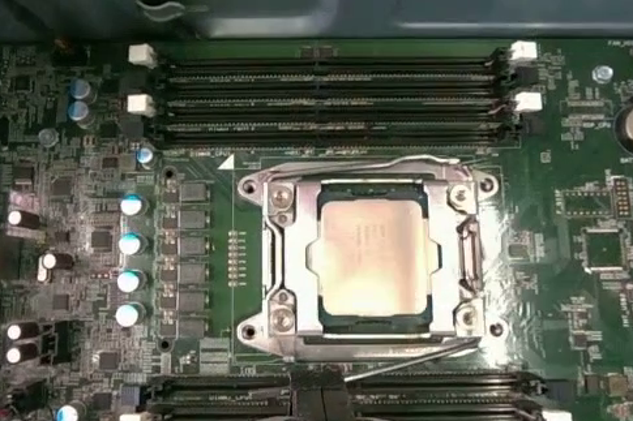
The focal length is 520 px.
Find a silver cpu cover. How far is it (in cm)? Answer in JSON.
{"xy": [355, 256], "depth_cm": 19.3}
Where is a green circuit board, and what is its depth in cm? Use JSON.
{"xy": [593, 223], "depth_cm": 20.4}
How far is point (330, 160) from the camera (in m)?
0.207
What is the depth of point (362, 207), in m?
0.196
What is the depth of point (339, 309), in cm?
19.0
